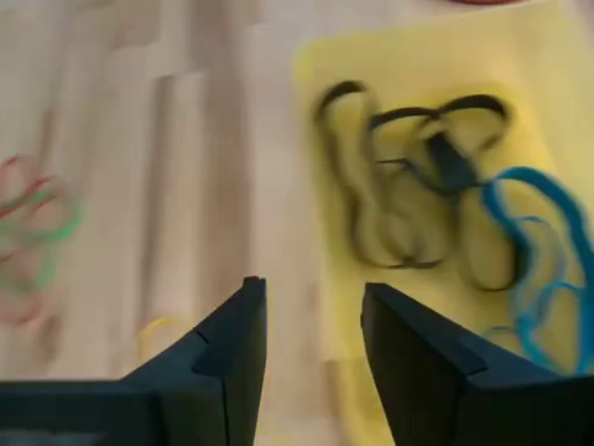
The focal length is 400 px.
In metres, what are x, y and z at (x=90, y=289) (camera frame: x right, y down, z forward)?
(-0.151, 0.048, 0.286)

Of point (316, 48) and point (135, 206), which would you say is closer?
point (316, 48)

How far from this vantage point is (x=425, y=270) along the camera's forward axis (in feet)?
0.90

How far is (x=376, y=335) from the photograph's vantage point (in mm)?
91

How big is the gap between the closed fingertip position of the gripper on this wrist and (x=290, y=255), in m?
0.18

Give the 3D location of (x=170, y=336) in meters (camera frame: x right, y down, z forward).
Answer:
(-0.087, 0.078, 0.271)

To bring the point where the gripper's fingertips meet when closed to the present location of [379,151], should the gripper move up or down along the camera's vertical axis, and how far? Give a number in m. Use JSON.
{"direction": "up", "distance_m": 0.072}

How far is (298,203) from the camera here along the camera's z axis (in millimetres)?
298

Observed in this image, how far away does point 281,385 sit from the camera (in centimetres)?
25.6

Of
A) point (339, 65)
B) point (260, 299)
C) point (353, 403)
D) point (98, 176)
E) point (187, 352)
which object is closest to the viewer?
point (187, 352)

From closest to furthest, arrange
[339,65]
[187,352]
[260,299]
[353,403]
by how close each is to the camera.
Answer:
[187,352] < [260,299] < [353,403] < [339,65]

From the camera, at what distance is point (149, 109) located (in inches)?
13.29

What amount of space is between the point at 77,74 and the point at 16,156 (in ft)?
0.30

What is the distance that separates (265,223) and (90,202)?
141 mm

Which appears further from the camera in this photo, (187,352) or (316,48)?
(316,48)

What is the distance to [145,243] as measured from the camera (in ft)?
0.97

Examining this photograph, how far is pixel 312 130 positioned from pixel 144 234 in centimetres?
15.3

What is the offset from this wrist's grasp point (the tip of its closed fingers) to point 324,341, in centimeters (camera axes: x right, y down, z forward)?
(1.2, 5.8, 15.4)

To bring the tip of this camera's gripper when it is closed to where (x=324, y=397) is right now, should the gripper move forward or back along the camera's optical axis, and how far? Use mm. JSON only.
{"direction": "forward", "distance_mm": 143}

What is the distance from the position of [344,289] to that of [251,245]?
0.07 metres

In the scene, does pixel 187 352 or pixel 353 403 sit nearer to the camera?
pixel 187 352

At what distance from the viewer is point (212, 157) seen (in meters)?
0.32

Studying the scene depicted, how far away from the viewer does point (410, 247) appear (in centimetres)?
27.8

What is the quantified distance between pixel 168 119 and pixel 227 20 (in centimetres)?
11.3

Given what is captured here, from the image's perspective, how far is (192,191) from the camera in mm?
308

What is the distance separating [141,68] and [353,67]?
0.19 metres

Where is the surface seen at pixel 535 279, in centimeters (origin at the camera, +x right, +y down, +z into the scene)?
(15.3, 3.6, 26.2)
